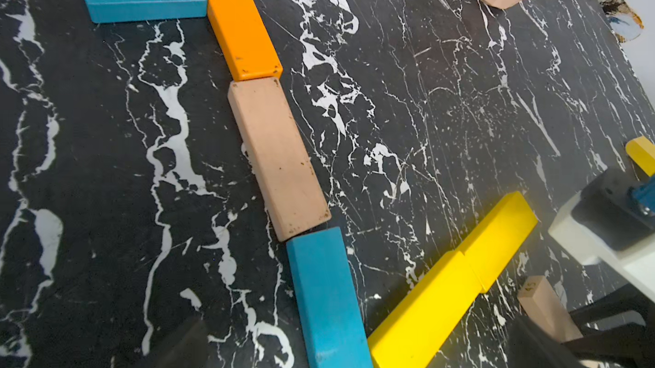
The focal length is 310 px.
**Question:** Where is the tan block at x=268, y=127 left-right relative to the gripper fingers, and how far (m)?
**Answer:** About 0.052 m to the left.

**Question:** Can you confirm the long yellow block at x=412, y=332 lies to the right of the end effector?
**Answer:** yes

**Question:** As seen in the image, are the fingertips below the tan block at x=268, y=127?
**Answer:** Yes.

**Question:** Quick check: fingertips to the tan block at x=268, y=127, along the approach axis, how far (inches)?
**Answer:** 4.2 in more.

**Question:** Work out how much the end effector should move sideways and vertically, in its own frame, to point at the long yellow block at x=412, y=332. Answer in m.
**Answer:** It's 0.031 m to the right and 0.075 m down.

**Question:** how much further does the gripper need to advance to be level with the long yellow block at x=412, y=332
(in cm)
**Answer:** Around 5.3 cm to go.

